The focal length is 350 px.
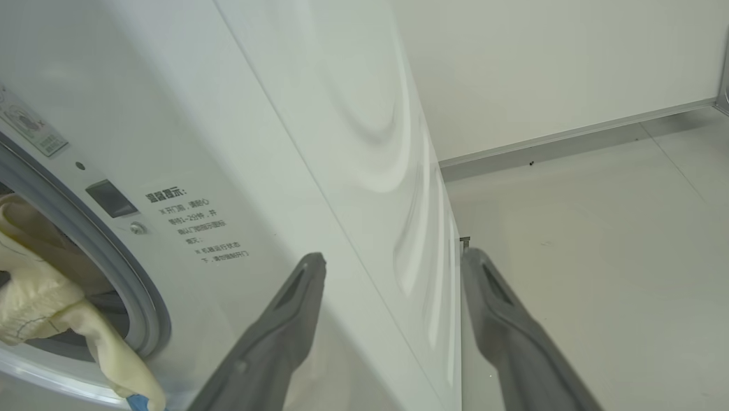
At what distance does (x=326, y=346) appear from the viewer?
9.04 inches

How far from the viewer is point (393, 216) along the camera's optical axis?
34.1 cm

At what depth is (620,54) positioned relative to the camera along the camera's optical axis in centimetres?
63.1

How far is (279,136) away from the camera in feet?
0.625

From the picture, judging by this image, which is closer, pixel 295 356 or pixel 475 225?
pixel 295 356

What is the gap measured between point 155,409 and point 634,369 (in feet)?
1.886

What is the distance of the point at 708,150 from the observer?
641 millimetres

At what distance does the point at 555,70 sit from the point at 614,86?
0.136 meters

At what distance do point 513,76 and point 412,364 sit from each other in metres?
0.619

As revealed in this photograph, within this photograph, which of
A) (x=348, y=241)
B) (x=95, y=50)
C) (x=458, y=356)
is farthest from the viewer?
(x=458, y=356)

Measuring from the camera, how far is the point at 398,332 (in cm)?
29.3

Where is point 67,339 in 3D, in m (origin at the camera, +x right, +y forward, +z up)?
(-0.315, 0.373, -0.142)

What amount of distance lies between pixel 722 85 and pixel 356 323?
0.908 m

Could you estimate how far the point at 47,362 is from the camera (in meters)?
0.429

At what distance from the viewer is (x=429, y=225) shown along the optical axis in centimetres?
47.2

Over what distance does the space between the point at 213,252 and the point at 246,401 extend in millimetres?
139

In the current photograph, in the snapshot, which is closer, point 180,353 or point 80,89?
point 80,89

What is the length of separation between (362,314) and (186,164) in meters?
0.146

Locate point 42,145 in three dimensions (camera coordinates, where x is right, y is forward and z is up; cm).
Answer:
(-17.3, 19.3, 3.2)

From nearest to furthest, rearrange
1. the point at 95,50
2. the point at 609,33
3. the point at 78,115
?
1. the point at 95,50
2. the point at 78,115
3. the point at 609,33

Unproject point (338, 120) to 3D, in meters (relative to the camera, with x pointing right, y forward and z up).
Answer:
(-0.019, 0.260, 0.063)

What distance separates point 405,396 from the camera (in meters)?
0.280

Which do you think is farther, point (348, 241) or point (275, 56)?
point (348, 241)
